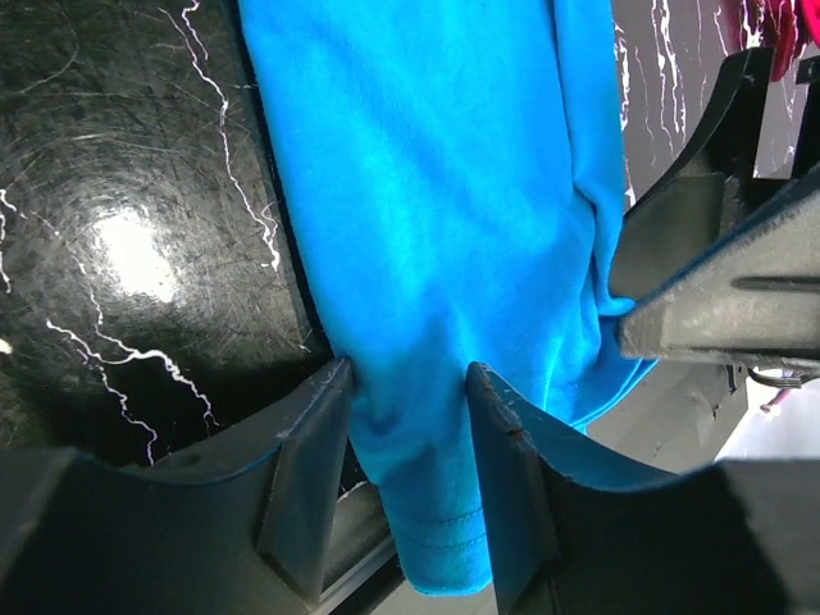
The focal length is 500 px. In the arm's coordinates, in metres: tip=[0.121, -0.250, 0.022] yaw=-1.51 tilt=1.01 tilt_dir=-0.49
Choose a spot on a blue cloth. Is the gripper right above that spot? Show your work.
Blue cloth: at (423, 256)
Going straight down, the gripper lands at: (405, 376)
Error right in the picture ≈ 0.008 m
Error up in the picture ≈ 0.036 m
Picture right, in the arm's axes = (cos(yaw), sin(yaw)) = (cos(-1.51), sin(-1.51)) = (0.061, -0.998)
Picture up, in the arm's axes = (-sin(yaw), cos(yaw)) = (0.998, 0.061)
Move = error right · picture right + error up · picture up = 0.008 · (0.061, -0.998) + 0.036 · (0.998, 0.061) = (0.036, -0.006) m
New position = tip + move = (0.121, -0.250) + (0.036, -0.006) = (0.157, -0.256) m
Distance to move = √(0.036² + (-0.006)²) = 0.036 m
Lined up (within 0.02 m)? 0.036 ≥ 0.02, so no
